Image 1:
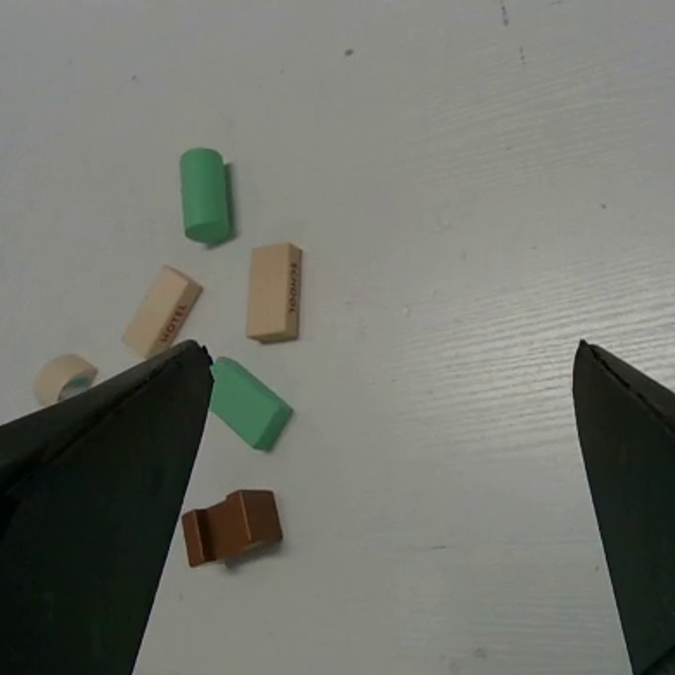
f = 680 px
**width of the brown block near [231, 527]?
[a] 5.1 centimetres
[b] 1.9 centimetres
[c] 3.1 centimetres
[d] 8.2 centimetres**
[c] 3.1 centimetres

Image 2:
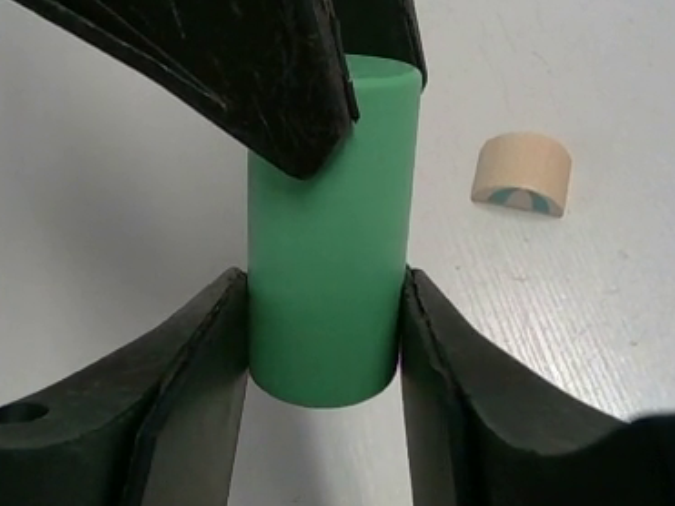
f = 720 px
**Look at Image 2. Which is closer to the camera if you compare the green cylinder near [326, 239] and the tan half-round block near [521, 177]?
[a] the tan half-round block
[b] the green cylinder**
[b] the green cylinder

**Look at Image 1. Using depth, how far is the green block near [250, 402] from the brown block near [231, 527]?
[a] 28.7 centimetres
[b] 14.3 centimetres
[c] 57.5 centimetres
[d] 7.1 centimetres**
[d] 7.1 centimetres

